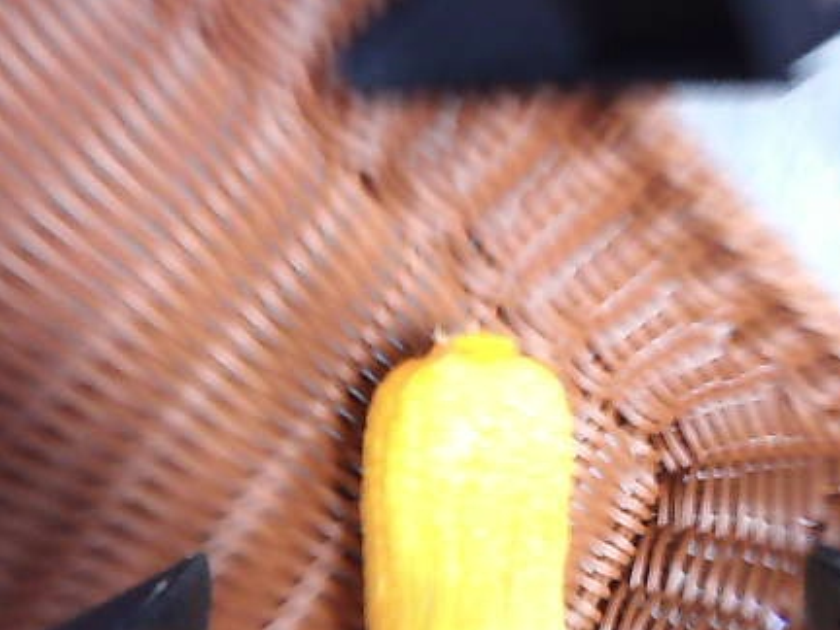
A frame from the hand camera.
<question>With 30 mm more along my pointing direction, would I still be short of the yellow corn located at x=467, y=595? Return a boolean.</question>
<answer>True</answer>
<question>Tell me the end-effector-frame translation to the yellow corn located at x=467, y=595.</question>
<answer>Left: 9 mm, down: 36 mm and forward: 51 mm</answer>
